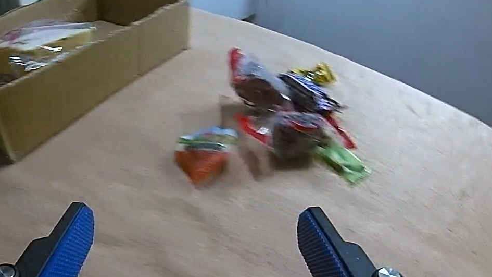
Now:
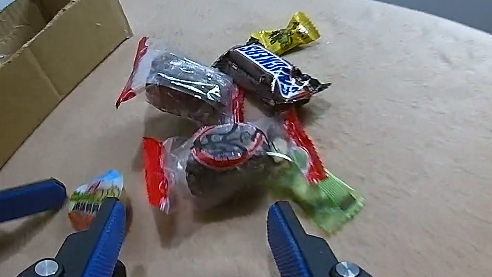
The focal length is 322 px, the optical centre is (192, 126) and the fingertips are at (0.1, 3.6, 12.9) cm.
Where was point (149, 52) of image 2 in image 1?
[244, 57]
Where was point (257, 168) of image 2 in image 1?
[314, 141]
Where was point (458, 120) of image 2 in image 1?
[420, 143]
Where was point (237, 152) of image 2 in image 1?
[312, 124]
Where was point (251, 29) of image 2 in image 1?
[288, 66]
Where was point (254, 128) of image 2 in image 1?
[315, 116]
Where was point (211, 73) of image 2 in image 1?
[280, 82]
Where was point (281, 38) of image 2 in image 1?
[310, 76]
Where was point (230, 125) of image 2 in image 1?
[298, 113]
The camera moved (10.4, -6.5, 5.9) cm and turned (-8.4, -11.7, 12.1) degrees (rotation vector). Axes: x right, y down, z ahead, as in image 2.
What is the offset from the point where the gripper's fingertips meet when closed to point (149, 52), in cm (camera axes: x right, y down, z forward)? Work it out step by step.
Same point in image 1: (244, 57)
Lens distortion: small
Without the rotation = (244, 57) rotated by (8.4, 11.7, -12.1) degrees = (296, -17)
Parallax in x = 296 − 149 = 147 px
Pixels from centre = 296 − 192 = 104 px
Depth = (focal length × move right − pixels from centre × move ahead) ÷ parallax = (322 × 10.4 − 104 × 5.9) ÷ 147 = (3348.8 − 613.6) ÷ 147 = 2735.2 ÷ 147 = 18.6 cm
Right of the camera = (x − centre x) × depth ÷ focal length = (149 − 192) × 18.6 ÷ 322 = -2.5 cm
Down from the camera = (y − centre y) × depth ÷ focal length = (52 − 126) × 18.6 ÷ 322 = -4.3 cm
Offset = (right, down, depth) − fingertips = (-2.5, -4.3, 18.6) − (0.1, 3.6, 12.9) = (-2.6, -7.9, 5.7) cm
Between the fingers? no
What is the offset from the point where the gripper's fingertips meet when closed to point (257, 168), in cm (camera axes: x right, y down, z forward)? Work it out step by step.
Same point in image 1: (314, 141)
Lens distortion: too large to triangulate
Depth by eye ≈ 13.9 cm
Right of the camera = (x − centre x) × depth ÷ focal length = (257 − 192) × 13.9 ÷ 322 = 2.8 cm
Down from the camera = (y − centre y) × depth ÷ focal length = (168 − 126) × 13.9 ÷ 322 = 1.8 cm
Offset = (right, down, depth) − fingertips = (2.8, 1.8, 13.9) − (0.1, 3.6, 12.9) = (2.7, -1.8, 1.0) cm
Between the fingers? maybe
